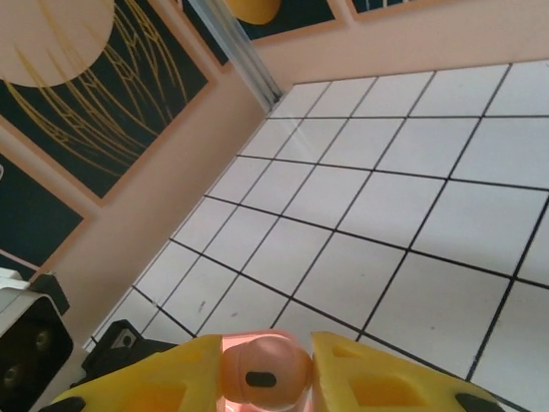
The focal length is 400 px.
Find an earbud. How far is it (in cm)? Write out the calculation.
Position in the image: (268, 371)
Edges: (251, 403), (293, 342)
Size in the image = √((293 − 251)² + (403 − 342)²) = 74 px
Physical size ≈ 1.6 cm
Distance from the camera = focal length × physical size ÷ size in the image = 400 × 1.6 ÷ 74 = 8.6 cm
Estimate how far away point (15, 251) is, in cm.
61.4
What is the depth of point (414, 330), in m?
0.356
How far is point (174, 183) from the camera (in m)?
0.761
